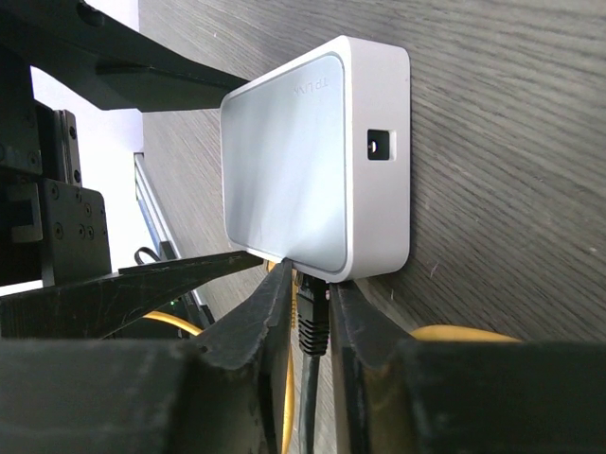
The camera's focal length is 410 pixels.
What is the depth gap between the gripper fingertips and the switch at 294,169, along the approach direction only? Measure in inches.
0.7 in
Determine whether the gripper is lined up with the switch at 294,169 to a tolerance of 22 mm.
no
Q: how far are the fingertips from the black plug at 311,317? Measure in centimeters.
1.6 cm
